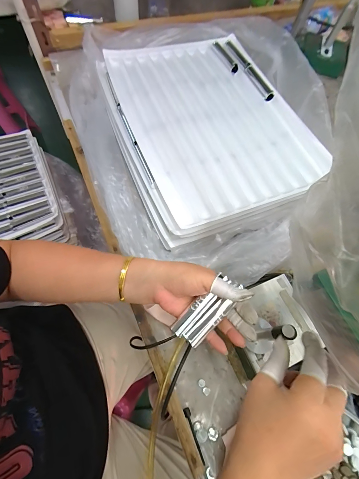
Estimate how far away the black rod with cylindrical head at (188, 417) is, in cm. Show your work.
Edge pixels: (185, 407), (204, 465)
Actual size ≈ 8.7 cm
Size in pixels = √((204 − 185)² + (465 − 407)²) = 61 px
Focal length ≈ 240 px
Distance from the camera = focal length × actual size ÷ size in pixels = 240 × 8.7 ÷ 61 = 34.2 cm
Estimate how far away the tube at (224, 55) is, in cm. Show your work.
Edge pixels: (216, 41), (237, 72)
Actual size ≈ 8.3 cm
Size in pixels = √((237 − 216)² + (72 − 41)²) = 37 px
Distance from the camera = focal length × actual size ÷ size in pixels = 240 × 8.3 ÷ 37 = 53.8 cm
